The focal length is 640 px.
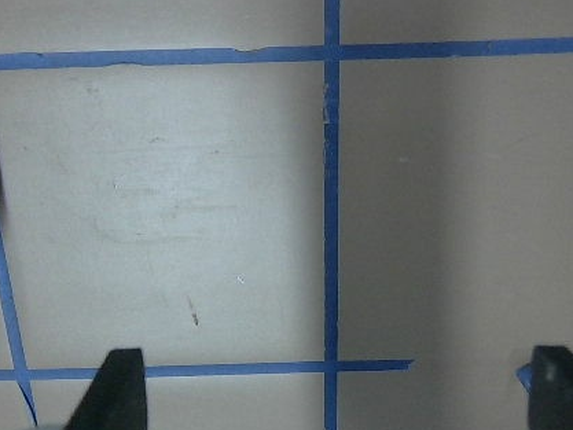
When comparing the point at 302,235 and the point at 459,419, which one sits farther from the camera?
the point at 459,419

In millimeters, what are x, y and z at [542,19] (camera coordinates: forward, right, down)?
(405, 162, -124)

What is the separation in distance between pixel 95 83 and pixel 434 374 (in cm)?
32.8

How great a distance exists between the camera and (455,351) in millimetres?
492

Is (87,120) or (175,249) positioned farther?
(175,249)

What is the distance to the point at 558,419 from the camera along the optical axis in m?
0.129

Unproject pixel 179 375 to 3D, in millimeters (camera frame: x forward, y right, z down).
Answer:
(498, -83, 124)

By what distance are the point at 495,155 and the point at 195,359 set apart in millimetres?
265

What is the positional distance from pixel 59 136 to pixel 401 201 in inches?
9.31

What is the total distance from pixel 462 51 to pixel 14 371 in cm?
40.2

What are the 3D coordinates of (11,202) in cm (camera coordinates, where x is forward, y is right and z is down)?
(44.6, -19.0, -0.9)

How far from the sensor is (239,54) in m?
0.411

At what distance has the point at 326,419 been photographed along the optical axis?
0.513 meters

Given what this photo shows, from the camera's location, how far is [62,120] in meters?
0.426

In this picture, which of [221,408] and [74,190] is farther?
[221,408]

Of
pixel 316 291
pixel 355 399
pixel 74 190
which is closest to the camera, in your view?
pixel 74 190

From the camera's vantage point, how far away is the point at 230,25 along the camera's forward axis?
40.5 cm

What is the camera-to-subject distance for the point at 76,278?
18.40 inches

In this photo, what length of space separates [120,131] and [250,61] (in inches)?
3.91

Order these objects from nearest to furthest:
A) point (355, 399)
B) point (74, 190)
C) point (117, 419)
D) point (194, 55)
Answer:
point (117, 419) → point (194, 55) → point (74, 190) → point (355, 399)

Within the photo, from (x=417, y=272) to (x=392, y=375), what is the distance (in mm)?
89

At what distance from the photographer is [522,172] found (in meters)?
0.441

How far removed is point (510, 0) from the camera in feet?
1.316
